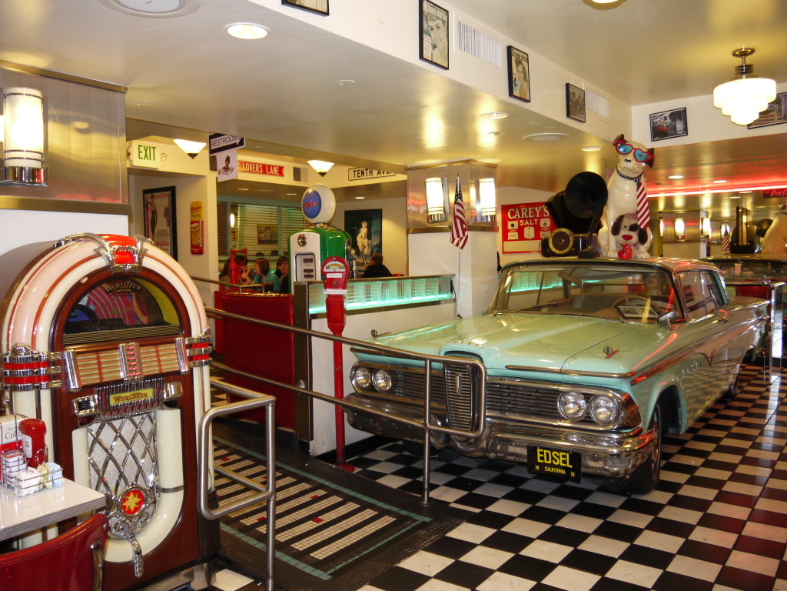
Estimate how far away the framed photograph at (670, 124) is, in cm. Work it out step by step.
Edge pixels: (649, 127), (687, 121)
Actual size ≈ 30.9 cm
Size in pixels = √((687 − 649)² + (127 − 121)²) = 38 px
Focal length ≈ 640 px
Depth = focal length × actual size ÷ size in pixels = 640 × 30.9 ÷ 38 = 520.4 cm
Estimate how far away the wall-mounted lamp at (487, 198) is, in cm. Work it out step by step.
Edge pixels: (486, 177), (486, 222)
Actual size ≈ 39.6 cm
Size in pixels = 222 − 177 = 45 px
Depth = focal length × actual size ÷ size in pixels = 640 × 39.6 ÷ 45 = 563.2 cm
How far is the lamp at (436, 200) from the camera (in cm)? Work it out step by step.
Edge pixels: (435, 177), (438, 223)
Actual size ≈ 40.7 cm
Size in pixels = √((438 − 435)² + (223 − 177)²) = 46 px
Depth = focal length × actual size ÷ size in pixels = 640 × 40.7 ÷ 46 = 566.3 cm
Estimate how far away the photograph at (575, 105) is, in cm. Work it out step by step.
Edge pixels: (575, 85), (576, 121)
Actual size ≈ 24.3 cm
Size in pixels = √((576 − 575)² + (121 − 85)²) = 36 px
Depth = focal length × actual size ÷ size in pixels = 640 × 24.3 ÷ 36 = 432.0 cm
